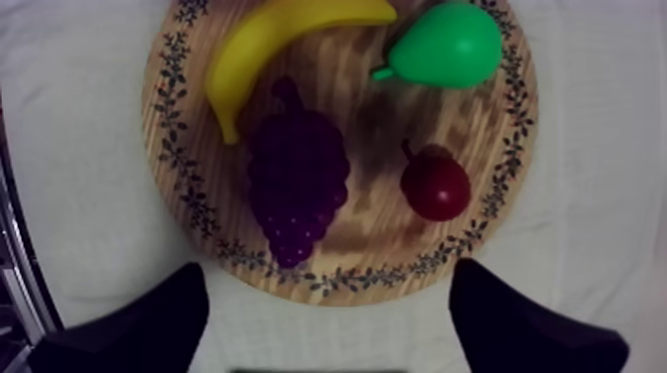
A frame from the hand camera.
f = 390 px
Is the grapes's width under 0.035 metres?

No

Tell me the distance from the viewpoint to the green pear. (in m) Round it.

0.22

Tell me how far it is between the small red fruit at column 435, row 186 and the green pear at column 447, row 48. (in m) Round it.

0.09

